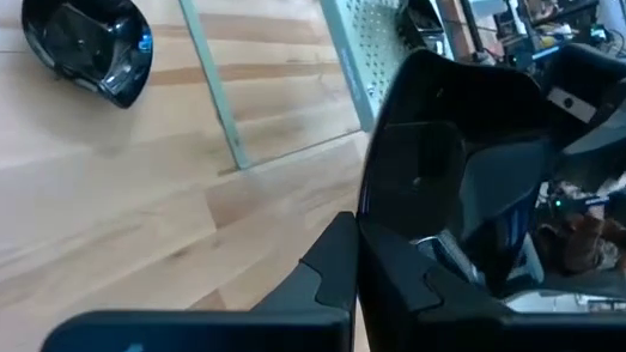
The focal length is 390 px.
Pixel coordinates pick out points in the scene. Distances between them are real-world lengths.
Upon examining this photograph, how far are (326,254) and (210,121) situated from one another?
0.310 m

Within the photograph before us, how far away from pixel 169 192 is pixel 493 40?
178.4 cm

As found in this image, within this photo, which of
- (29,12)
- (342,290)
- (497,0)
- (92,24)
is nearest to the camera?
(342,290)

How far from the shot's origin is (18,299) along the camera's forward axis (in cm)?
22.5

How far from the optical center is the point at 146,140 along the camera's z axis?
0.309 metres

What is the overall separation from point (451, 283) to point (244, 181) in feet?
1.076

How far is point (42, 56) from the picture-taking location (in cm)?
24.6

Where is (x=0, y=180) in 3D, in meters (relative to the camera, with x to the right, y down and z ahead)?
(-0.182, 0.002, 0.230)

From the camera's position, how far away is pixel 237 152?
1.254ft

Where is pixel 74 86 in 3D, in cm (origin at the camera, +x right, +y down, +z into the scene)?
(-16.7, -6.3, 27.4)

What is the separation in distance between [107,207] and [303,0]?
1.313 ft

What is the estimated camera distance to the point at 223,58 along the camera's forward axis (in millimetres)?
395

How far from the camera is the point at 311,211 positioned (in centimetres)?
45.4

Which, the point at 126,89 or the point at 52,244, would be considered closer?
the point at 52,244

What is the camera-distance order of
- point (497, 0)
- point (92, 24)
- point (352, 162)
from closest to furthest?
point (92, 24)
point (352, 162)
point (497, 0)

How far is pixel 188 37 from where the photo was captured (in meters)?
0.363

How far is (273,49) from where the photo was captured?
463 millimetres

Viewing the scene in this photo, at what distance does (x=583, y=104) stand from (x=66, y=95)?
13.09 inches

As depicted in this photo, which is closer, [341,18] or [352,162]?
[341,18]

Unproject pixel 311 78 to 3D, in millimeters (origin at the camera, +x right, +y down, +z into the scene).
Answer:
(-1, -130, 514)

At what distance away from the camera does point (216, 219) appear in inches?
13.63

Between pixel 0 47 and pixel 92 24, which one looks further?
pixel 92 24
